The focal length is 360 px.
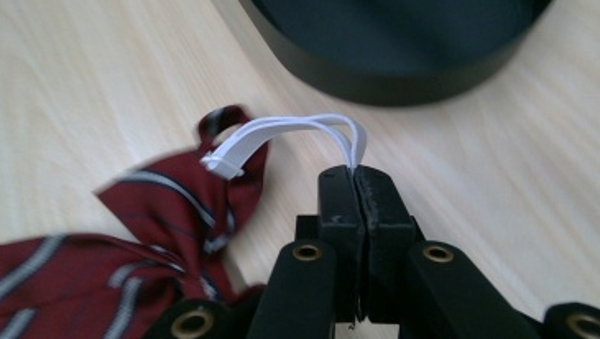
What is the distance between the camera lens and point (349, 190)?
0.092m

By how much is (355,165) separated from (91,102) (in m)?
0.154

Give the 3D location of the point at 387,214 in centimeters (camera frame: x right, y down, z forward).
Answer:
(1.9, 1.0, 7.7)

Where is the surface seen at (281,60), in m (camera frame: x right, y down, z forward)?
(-0.009, -0.056, 0.185)

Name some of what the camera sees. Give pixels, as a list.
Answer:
- bow tie [91,250]

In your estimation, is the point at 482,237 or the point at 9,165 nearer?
the point at 482,237

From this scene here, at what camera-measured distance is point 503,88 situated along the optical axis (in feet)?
0.559

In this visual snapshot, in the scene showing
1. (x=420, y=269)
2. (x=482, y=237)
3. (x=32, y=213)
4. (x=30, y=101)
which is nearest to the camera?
(x=420, y=269)

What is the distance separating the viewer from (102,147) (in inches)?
7.19

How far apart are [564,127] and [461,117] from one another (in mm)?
47

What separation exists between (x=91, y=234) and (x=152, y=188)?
0.111ft

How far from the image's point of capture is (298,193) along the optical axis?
0.164 meters

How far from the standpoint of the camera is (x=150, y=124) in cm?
18.4

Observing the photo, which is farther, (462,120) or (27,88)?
(27,88)

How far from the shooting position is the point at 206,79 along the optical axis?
19.1 centimetres

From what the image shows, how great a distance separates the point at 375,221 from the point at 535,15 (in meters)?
0.159

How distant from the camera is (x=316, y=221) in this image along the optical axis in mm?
88

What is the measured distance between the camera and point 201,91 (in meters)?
0.188
